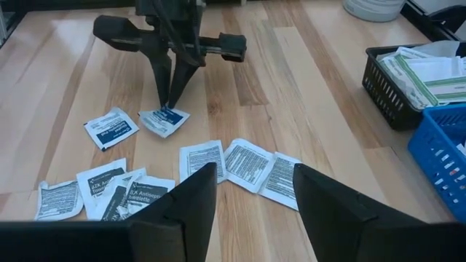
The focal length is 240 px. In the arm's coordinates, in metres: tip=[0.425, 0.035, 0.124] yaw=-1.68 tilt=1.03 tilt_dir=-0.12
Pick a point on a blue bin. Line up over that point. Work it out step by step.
Blue bin: pixel (440, 132)
Going straight down, the gripper lands at: (243, 243)
Error right in the picture ~ 0.189 m
Error up in the picture ~ 0.086 m
Picture right, in the arm's axes = (cos(yaw), sin(yaw)) = (cos(-1.68), sin(-1.68)) = (-0.109, -0.994)
Picture up, in the arm's axes = (-sin(yaw), cos(yaw)) = (0.994, -0.109)
Move = error right * picture right + error up * picture up = 0.189 * (-0.109, -0.994) + 0.086 * (0.994, -0.109) = (0.065, -0.197) m
Target = tip + move = (0.425, 0.035) + (0.065, -0.197) = (0.490, -0.162) m
Length of the move = sqrt(0.065**2 + (-0.197)**2) = 0.207 m
Lined up before moving (within 0.02 m)? 0.207 >= 0.02, so no
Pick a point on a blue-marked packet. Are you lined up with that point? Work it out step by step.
Blue-marked packet: pixel (111, 128)
Going straight down, the gripper lands at: (243, 243)
Error right in the picture ~ -0.159 m
Error up in the picture ~ 0.128 m
Picture right, in the arm's axes = (cos(yaw), sin(yaw)) = (cos(-1.68), sin(-1.68)) = (-0.109, -0.994)
Picture up, in the arm's axes = (-sin(yaw), cos(yaw)) = (0.994, -0.109)
Move = error right * picture right + error up * picture up = -0.159 * (-0.109, -0.994) + 0.128 * (0.994, -0.109) = (0.145, 0.144) m
Target = tip + move = (0.425, 0.035) + (0.145, 0.144) = (0.570, 0.179) m
Length of the move = sqrt(0.145**2 + 0.144**2) = 0.204 m
Lined up (within 0.02 m)? 0.204 >= 0.02, so no
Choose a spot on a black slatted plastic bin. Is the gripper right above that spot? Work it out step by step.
Black slatted plastic bin: pixel (403, 116)
Going straight down, the gripper lands at: (243, 243)
Error right in the picture ~ 0.186 m
Error up in the picture ~ 0.128 m
Picture right, in the arm's axes = (cos(yaw), sin(yaw)) = (cos(-1.68), sin(-1.68)) = (-0.109, -0.994)
Picture up, in the arm's axes = (-sin(yaw), cos(yaw)) = (0.994, -0.109)
Move = error right * picture right + error up * picture up = 0.186 * (-0.109, -0.994) + 0.128 * (0.994, -0.109) = (0.107, -0.199) m
Target = tip + move = (0.425, 0.035) + (0.107, -0.199) = (0.532, -0.164) m
Length of the move = sqrt(0.107**2 + (-0.199)**2) = 0.226 m
Lined up (within 0.02 m)? 0.226 >= 0.02, so no
